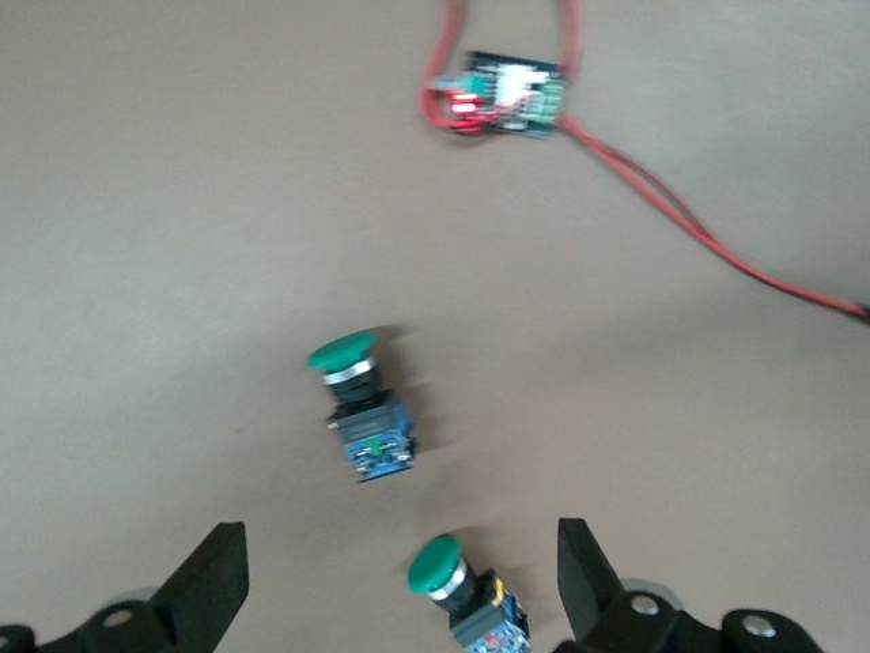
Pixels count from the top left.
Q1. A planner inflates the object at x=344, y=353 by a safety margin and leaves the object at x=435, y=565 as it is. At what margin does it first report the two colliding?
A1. 4.9 in

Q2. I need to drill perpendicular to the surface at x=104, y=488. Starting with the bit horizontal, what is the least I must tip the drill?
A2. 90 degrees

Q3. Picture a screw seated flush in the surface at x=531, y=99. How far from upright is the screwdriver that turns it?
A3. 4 degrees

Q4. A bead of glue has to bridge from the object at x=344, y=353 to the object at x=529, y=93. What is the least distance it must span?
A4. 5.0 in

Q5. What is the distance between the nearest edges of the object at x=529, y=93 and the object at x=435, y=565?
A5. 9.2 in

